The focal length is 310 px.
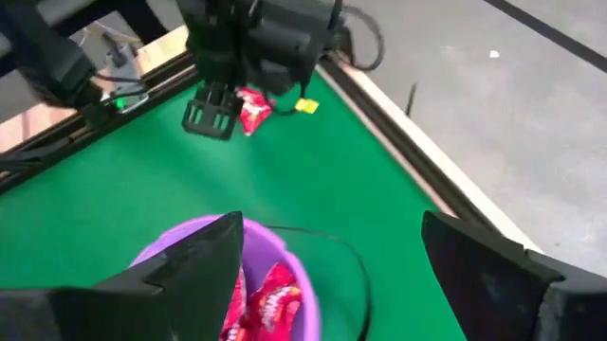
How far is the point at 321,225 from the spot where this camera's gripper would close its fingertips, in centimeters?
28.8

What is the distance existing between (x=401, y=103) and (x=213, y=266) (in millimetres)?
1485

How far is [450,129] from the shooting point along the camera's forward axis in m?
1.340

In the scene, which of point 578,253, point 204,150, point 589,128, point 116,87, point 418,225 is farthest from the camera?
point 589,128

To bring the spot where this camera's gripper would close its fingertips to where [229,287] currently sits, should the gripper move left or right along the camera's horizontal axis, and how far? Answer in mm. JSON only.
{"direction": "left", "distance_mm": 34}

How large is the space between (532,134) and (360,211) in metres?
1.239

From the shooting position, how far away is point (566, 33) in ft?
4.771

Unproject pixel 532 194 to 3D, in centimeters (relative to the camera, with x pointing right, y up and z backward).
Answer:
(85.6, -8.4, -116.2)

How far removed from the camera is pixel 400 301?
336 mm

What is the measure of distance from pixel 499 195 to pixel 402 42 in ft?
3.024

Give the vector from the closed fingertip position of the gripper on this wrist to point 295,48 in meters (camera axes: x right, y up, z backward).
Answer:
(-0.021, 0.123, -0.149)

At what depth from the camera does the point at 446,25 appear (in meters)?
1.617

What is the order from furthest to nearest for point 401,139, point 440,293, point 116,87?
point 116,87, point 401,139, point 440,293

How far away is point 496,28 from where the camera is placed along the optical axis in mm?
1546

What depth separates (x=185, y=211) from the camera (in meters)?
0.441

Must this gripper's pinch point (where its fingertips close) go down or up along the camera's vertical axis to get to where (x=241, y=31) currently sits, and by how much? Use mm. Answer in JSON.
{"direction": "up", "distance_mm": 144}

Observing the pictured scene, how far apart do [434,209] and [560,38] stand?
164.4 cm

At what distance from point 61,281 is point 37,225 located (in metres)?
0.117

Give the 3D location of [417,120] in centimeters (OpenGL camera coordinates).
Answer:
(49.8, 23.4, -139.0)

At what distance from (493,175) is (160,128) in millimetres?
1216

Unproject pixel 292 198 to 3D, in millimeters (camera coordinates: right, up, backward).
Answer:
(-20, -35, -418)

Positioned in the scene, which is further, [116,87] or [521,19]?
[521,19]

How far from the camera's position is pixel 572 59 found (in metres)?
1.386

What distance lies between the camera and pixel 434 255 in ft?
0.321

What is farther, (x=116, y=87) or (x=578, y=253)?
(x=578, y=253)

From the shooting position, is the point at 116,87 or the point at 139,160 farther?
the point at 116,87

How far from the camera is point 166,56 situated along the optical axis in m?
0.596
